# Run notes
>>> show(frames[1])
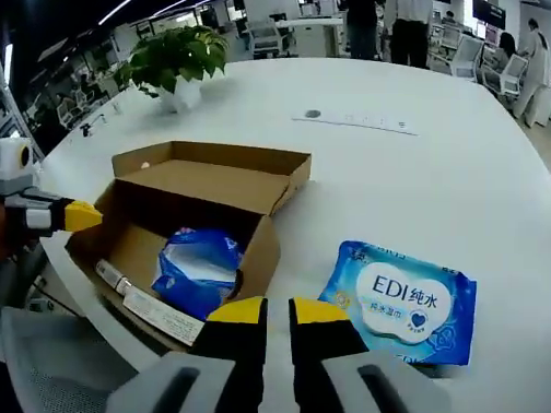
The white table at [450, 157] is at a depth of 0.355 m.
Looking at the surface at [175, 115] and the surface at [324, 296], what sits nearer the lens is the surface at [324, 296].
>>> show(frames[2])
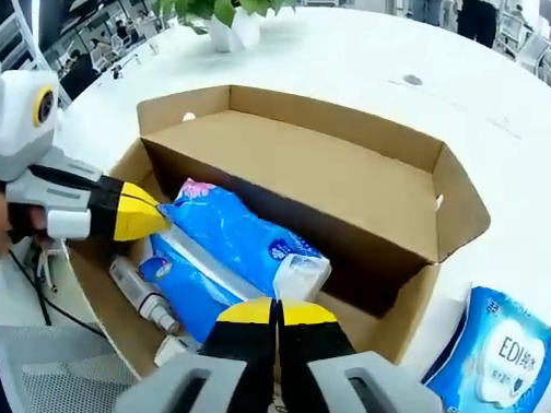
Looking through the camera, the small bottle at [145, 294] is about 0.188 m away.
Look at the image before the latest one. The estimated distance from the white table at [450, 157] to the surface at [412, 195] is 0.159 m.
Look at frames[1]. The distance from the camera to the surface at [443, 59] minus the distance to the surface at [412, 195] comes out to 1.117 m.
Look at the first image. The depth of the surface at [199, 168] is 0.391 m.
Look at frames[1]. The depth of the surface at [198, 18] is 4.367 m.
